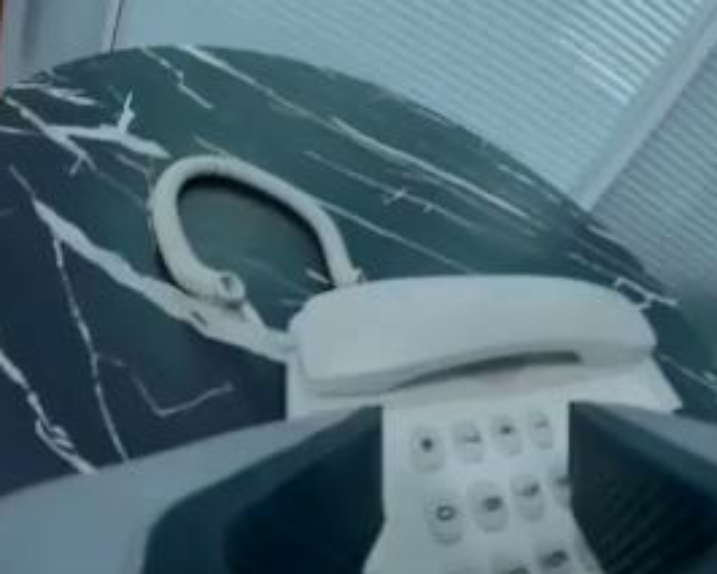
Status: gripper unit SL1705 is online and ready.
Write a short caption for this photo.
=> White corded phone on a dark marbled table
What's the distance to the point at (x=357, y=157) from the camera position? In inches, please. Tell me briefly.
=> The depth is 16.0 in.
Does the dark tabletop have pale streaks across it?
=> Yes, it has pale streaks.
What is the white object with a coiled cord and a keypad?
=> It is a corded telephone.
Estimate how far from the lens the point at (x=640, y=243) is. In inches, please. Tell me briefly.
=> I'd say 27.2 in.
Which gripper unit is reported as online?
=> SL1705
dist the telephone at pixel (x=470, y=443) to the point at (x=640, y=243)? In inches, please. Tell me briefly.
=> Roughly 29.3 in in a straight line.
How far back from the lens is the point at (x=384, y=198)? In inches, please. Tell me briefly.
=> 14.8 in or so.
